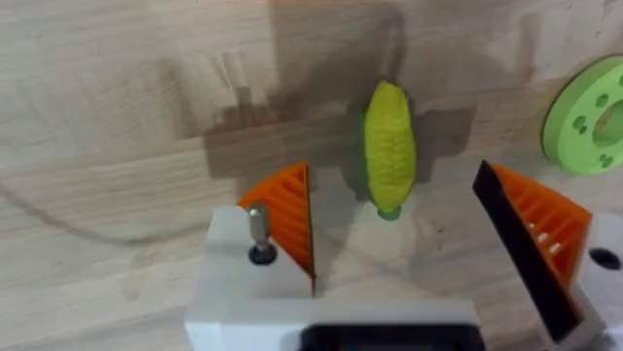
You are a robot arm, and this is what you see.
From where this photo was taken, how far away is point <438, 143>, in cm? 26.8 centimetres
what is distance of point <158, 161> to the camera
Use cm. 22.7 centimetres
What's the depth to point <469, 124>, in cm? 26.7 centimetres
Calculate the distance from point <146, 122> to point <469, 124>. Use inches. 8.9 inches
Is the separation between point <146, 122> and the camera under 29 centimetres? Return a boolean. true
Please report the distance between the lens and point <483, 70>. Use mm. 251 millimetres
